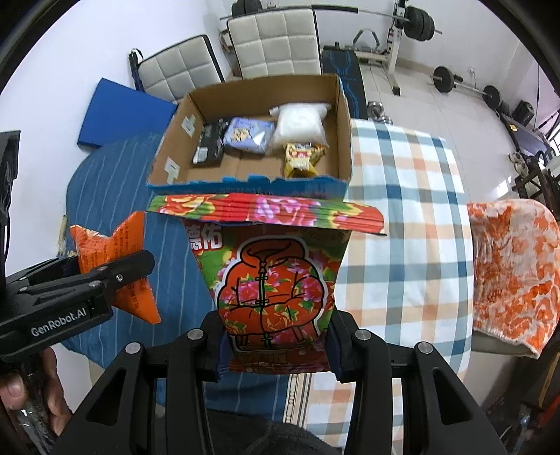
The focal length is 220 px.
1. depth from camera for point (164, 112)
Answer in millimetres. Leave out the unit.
762
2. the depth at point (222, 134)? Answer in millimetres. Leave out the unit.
420
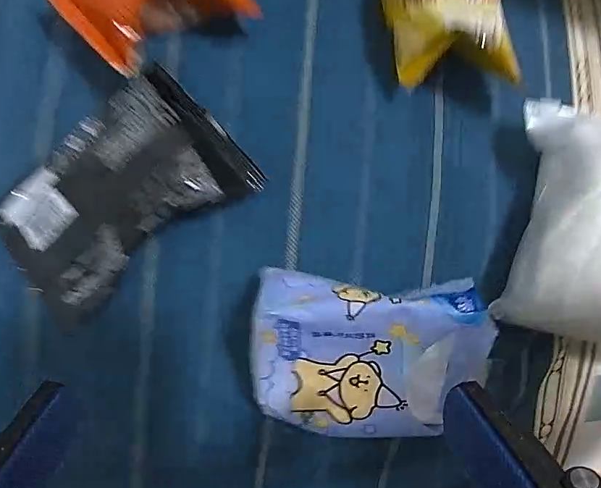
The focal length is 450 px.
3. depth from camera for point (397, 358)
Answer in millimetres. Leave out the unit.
187
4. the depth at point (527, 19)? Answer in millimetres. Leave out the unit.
218
